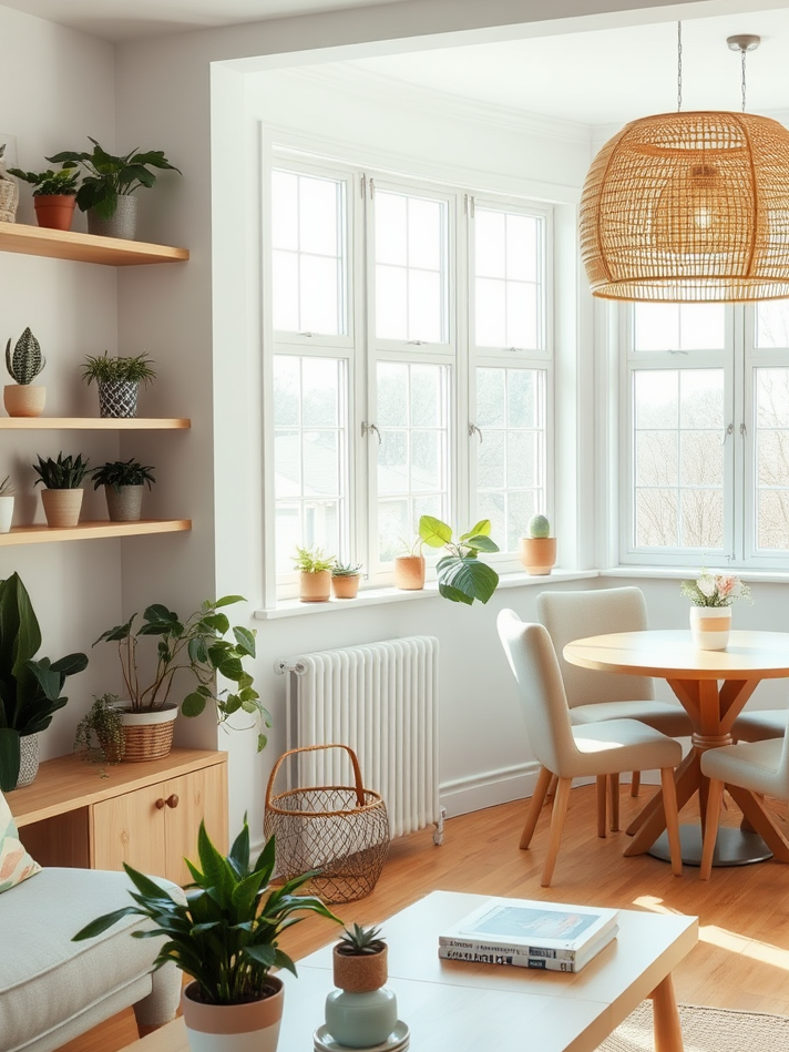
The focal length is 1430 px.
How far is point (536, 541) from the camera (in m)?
5.840
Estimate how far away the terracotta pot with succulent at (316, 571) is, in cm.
485.5
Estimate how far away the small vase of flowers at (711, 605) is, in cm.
500.8
